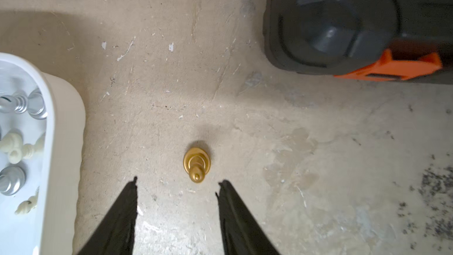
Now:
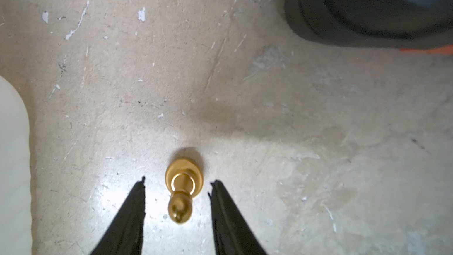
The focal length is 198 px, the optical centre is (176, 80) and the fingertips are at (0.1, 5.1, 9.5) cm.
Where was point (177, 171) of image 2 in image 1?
[192, 155]
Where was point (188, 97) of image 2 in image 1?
[201, 104]
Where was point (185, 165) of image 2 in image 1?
[198, 151]
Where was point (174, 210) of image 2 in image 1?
[193, 173]
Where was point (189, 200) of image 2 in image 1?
[203, 170]
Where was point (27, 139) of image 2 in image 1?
[83, 131]
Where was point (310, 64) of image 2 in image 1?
[283, 85]
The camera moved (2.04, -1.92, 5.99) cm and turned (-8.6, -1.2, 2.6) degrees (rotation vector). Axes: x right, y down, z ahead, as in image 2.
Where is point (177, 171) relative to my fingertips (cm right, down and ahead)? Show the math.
In image 1: (192, 155)
Lens distortion: small
With the camera's turn undone = (192, 155) rotated by (8.6, 1.2, -2.6) degrees = (198, 122)
Shift in y = 122 − 171 = -49 px
Pixels from centre = 122 − 80 = 42 px
Depth = (focal length × move down − pixels from centre × move ahead) / shift = (198 × (-1.92) − 42 × 5.99) / (-49) = (-380.16 − 251.58) / (-49) = -631.74 / (-49) = 12.9 cm
Right of the camera ≈ 0.1 cm
Down from the camera ≈ 5.6 cm
From the fingertips = (right, down, depth) − fingertips = (0.1, 5.6, 12.9) − (0.1, 5.1, 9.5) = (0.0, 0.5, 3.4) cm
Between the fingers? no
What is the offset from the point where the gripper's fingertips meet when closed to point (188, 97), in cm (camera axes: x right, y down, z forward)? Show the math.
In image 1: (201, 104)
Lens distortion: small
With the camera's turn undone = (201, 104) rotated by (8.6, 1.2, -2.6) degrees = (205, 73)
Shift in y = 73 − 97 = -24 px
Pixels from centre = 73 − 80 = -7 px
Depth = (focal length × move down − pixels from centre × move ahead) / shift = (198 × (-1.92) − (-7) × 5.99) / (-24) = (-380.16 − (-41.93)) / (-24) = -338.23 / (-24) = 14.1 cm
Right of the camera = (x − centre x) × depth / focal length = (188 − 176) × 14.1 / 198 = 0.9 cm
Down from the camera = (y − centre y) × depth / focal length = (97 − 80) × 14.1 / 198 = 1.2 cm
From the fingertips = (right, down, depth) − fingertips = (0.9, 1.2, 14.1) − (0.1, 5.1, 9.5) = (0.8, -3.9, 4.6) cm
Between the fingers? no
